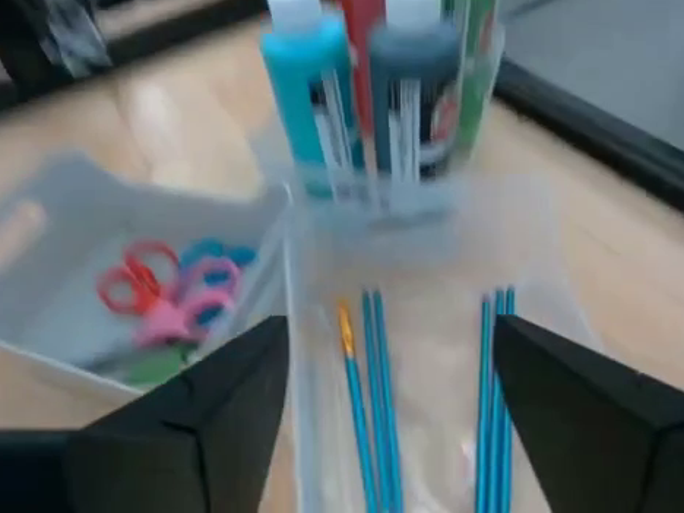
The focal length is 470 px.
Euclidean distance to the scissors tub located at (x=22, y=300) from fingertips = 12 inches
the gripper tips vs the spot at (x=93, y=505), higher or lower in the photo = higher
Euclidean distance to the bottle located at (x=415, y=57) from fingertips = 7 inches
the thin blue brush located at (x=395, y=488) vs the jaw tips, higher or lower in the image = lower
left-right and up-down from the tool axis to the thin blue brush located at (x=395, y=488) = 1 inch right and 5 inches down
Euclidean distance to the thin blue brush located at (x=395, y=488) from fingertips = 6 inches
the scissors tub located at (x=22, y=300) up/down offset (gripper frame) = 3 inches down
